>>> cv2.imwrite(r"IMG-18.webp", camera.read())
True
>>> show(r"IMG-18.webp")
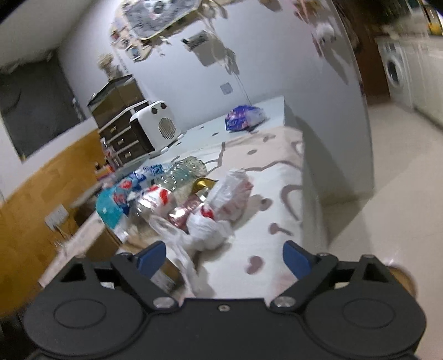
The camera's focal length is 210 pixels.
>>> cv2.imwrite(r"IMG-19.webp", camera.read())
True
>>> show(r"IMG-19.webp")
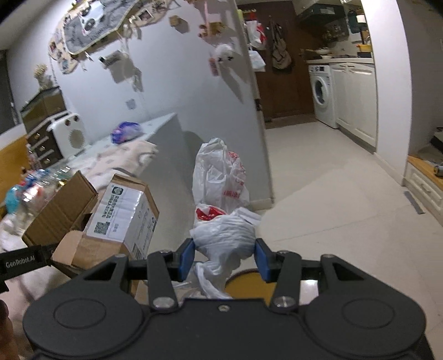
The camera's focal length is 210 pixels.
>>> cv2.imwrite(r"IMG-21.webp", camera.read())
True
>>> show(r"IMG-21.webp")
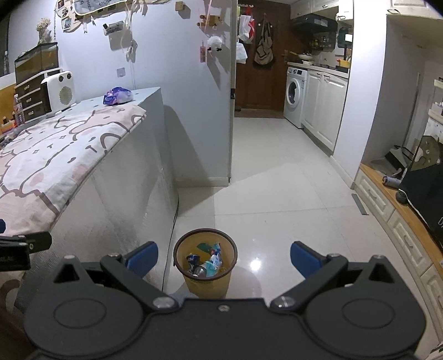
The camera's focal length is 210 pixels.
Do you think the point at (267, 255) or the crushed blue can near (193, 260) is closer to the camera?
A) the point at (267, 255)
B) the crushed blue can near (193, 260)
B

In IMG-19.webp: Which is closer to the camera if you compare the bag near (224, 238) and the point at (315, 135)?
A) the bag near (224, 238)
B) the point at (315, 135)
A

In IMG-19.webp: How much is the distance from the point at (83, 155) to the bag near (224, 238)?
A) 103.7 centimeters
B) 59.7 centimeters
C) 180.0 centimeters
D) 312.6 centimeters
A

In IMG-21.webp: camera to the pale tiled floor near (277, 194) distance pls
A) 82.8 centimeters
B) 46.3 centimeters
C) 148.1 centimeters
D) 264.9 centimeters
C

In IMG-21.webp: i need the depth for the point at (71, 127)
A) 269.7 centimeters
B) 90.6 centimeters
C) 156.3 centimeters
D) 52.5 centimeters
D

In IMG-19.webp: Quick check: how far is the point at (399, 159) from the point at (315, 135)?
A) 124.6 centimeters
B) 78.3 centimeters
A

